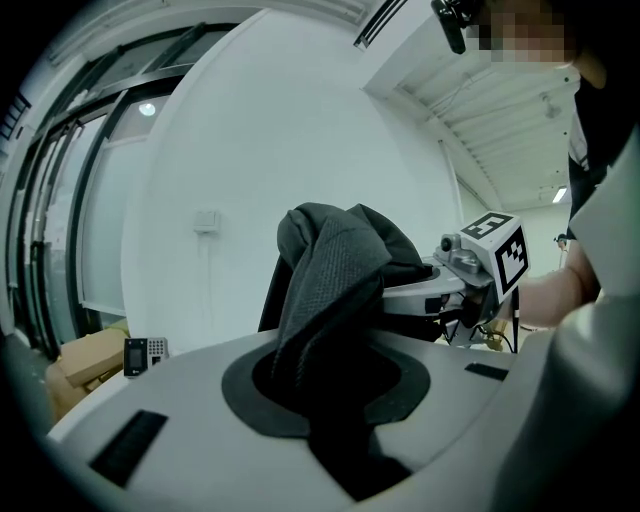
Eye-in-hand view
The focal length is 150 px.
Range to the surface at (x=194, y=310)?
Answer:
43.8 cm
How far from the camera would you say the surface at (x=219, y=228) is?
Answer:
49.2 cm
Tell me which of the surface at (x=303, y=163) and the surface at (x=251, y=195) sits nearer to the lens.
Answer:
the surface at (x=251, y=195)
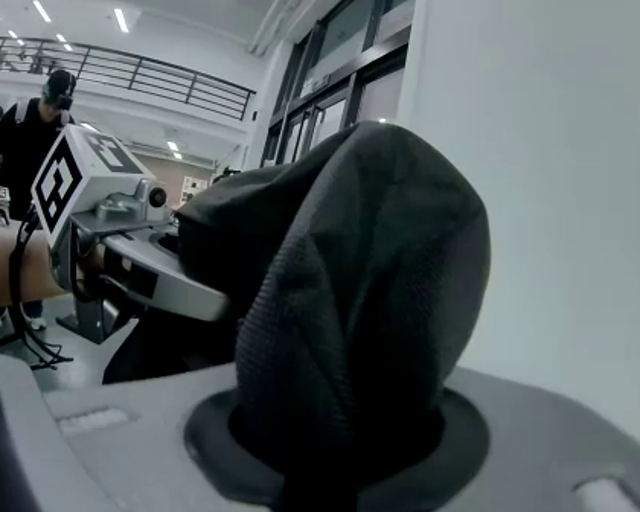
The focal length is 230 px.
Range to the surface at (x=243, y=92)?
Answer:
435.2 cm
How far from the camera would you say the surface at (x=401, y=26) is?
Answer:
142.5 cm
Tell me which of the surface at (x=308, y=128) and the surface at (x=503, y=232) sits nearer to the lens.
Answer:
the surface at (x=503, y=232)
